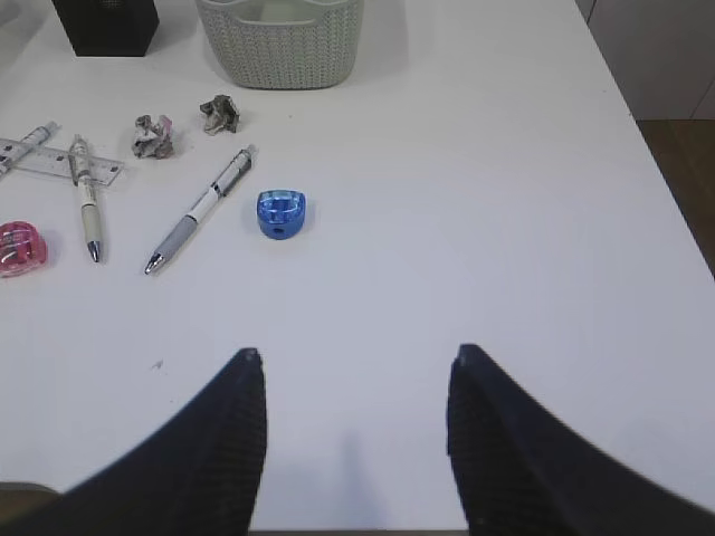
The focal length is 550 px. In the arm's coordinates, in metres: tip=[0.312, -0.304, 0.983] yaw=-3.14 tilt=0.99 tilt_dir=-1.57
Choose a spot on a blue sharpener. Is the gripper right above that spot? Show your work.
Blue sharpener: at (282, 207)
Spot straight below the gripper: (346, 504)
Gap right in the picture ≈ -0.049 m
Gap up in the picture ≈ 0.211 m
Picture right, in the arm's axes = (cos(yaw), sin(yaw)) = (cos(-3.14), sin(-3.14)) = (-1.000, -0.002)
Picture up, in the arm's axes = (-sin(yaw), cos(yaw)) = (0.002, -1.000)
Move = gap right × picture right + gap up × picture up = -0.049 × (-1.000, -0.002) + 0.211 × (0.002, -1.000) = (0.049, -0.211) m
New position = tip + move = (0.312, -0.304) + (0.049, -0.211) = (0.361, -0.515) m
Length of the move = √(0.049² + (-0.211)²) = 0.217 m
Lined up (within 0.02 m)? 0.217 ≥ 0.02, so no
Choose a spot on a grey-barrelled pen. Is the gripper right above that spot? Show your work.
Grey-barrelled pen: at (241, 162)
Spot straight below the gripper: (346, 504)
Gap right in the picture ≈ -0.087 m
Gap up in the picture ≈ 0.268 m
Picture right, in the arm's axes = (cos(yaw), sin(yaw)) = (cos(-3.14), sin(-3.14)) = (-1.000, -0.002)
Picture up, in the arm's axes = (-sin(yaw), cos(yaw)) = (0.002, -1.000)
Move = gap right × picture right + gap up × picture up = -0.087 × (-1.000, -0.002) + 0.268 × (0.002, -1.000) = (0.088, -0.268) m
New position = tip + move = (0.312, -0.304) + (0.088, -0.268) = (0.400, -0.572) m
Length of the move = √(0.088² + (-0.268)²) = 0.282 m
Lined up (within 0.02 m)? 0.282 ≥ 0.02, so no
